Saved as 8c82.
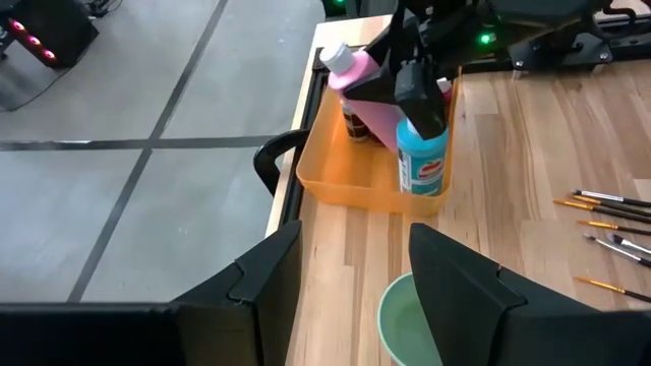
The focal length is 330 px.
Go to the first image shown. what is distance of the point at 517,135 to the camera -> About 454 millimeters.
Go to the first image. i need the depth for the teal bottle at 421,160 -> About 327 millimeters.
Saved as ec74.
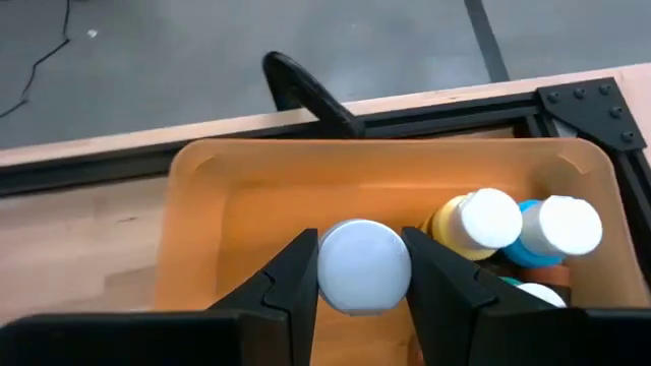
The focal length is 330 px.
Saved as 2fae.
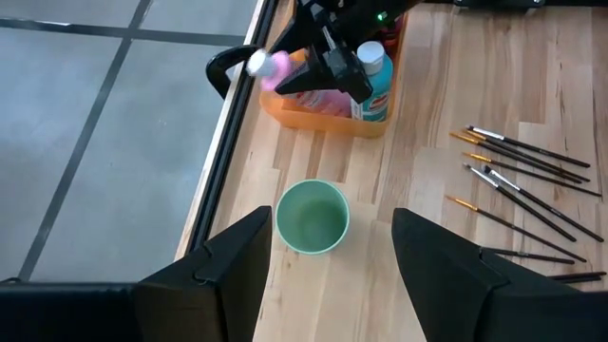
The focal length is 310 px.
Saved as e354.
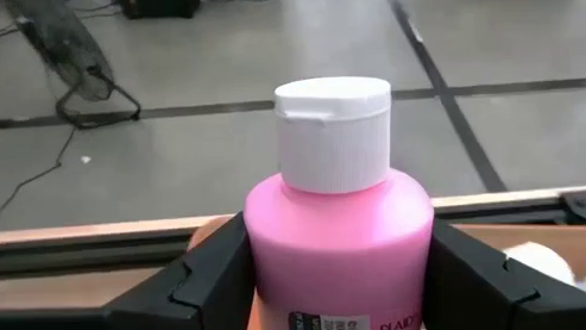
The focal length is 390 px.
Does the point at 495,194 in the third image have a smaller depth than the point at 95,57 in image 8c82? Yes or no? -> Yes.
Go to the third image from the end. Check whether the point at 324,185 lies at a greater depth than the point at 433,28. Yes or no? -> No.
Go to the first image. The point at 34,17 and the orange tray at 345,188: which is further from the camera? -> The point at 34,17.
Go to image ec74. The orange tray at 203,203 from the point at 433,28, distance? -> About 1372 millimeters.
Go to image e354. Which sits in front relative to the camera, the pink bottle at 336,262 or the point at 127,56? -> The pink bottle at 336,262.
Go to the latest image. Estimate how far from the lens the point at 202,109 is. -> About 1819 millimeters.
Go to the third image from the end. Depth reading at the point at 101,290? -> About 237 millimeters.
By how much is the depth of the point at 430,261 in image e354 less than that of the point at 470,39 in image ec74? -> 1230 millimeters.
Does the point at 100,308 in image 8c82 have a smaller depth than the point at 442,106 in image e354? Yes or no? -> Yes.
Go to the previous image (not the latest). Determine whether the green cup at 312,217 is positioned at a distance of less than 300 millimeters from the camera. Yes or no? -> No.
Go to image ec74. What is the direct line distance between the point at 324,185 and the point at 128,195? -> About 156 millimeters.
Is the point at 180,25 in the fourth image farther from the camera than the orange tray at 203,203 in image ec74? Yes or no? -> Yes.
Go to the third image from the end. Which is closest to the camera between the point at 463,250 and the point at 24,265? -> The point at 463,250.
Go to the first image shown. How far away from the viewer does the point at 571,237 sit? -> About 371 millimeters.
